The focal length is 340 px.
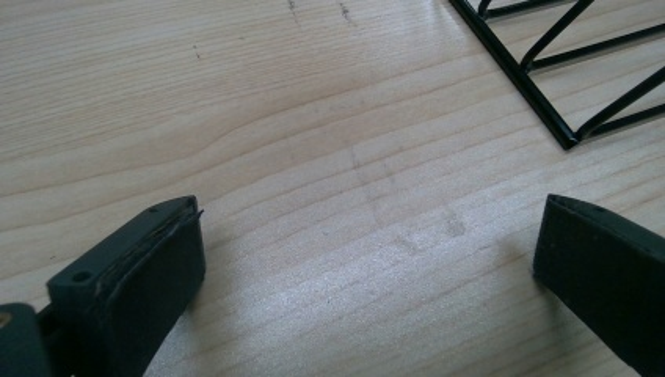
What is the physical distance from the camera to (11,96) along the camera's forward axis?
0.129 m

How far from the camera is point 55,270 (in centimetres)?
10.0

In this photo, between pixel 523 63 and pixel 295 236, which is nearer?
pixel 295 236

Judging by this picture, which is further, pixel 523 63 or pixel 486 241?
pixel 523 63

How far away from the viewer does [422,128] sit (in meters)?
0.119

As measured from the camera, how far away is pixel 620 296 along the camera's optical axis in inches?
2.51

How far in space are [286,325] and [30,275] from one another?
0.254 feet

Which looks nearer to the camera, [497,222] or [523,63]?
[497,222]

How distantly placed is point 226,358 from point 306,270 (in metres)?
0.031

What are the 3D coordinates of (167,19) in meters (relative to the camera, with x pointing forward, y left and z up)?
(0.146, 0.072, 0.073)

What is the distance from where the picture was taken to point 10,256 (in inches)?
4.02

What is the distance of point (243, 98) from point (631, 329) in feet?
0.408

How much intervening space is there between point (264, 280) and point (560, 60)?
13.6 cm

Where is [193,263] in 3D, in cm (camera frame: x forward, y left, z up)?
(8.1, 3.3, -1.8)

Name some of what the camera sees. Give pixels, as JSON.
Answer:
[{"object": "black wire rack", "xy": [527, 84]}]

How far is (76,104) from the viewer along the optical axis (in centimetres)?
12.7

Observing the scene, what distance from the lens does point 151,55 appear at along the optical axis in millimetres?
137

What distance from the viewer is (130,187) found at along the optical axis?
0.365 ft
